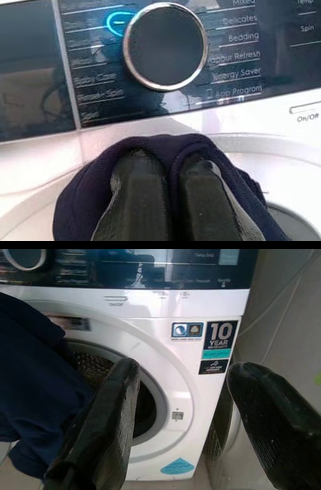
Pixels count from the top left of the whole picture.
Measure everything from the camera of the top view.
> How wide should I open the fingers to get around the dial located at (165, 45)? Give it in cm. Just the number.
5.4
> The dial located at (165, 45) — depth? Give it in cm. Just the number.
20.4
